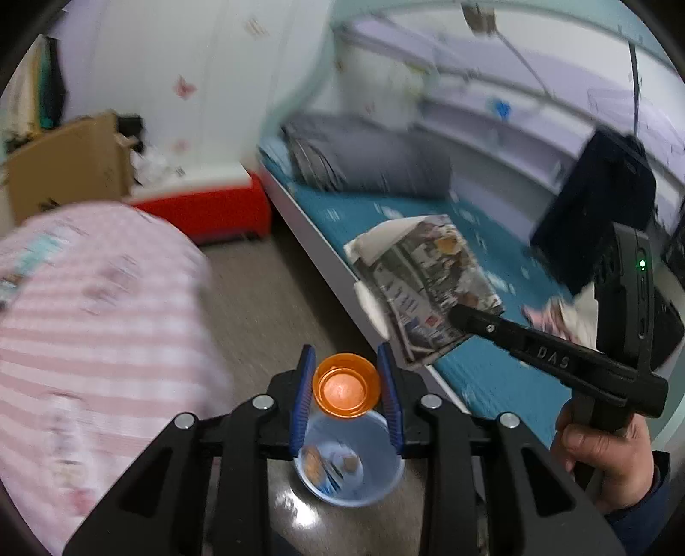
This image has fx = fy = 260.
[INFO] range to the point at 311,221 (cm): 94.2
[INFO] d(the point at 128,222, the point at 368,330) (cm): 63.1
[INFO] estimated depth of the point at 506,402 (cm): 45.7
